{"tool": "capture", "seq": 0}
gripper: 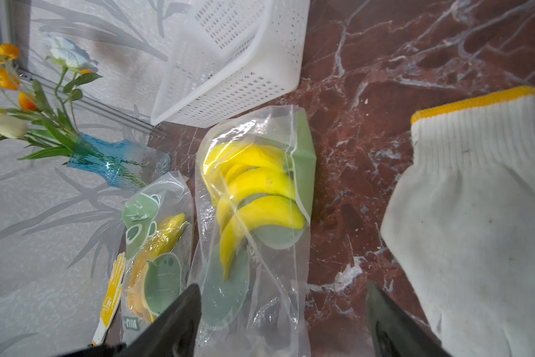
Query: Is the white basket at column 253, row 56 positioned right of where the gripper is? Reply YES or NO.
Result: NO
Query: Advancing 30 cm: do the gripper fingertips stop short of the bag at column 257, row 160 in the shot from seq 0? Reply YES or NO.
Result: NO
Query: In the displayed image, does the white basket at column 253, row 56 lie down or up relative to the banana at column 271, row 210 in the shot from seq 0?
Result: Up
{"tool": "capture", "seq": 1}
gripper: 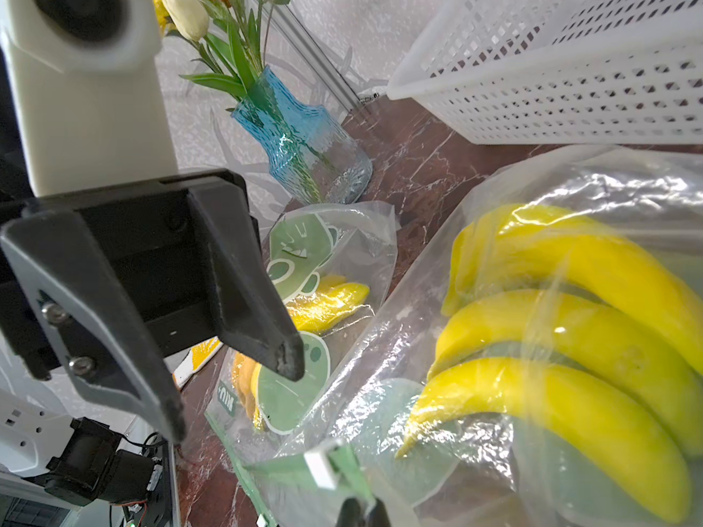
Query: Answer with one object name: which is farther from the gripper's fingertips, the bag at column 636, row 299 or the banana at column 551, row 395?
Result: The bag
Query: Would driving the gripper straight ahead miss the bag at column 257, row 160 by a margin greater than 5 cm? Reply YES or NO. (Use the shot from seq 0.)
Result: NO
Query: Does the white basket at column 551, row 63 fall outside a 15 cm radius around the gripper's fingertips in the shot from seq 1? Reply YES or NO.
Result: YES
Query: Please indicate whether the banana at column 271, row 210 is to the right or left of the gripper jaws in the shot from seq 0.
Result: Left
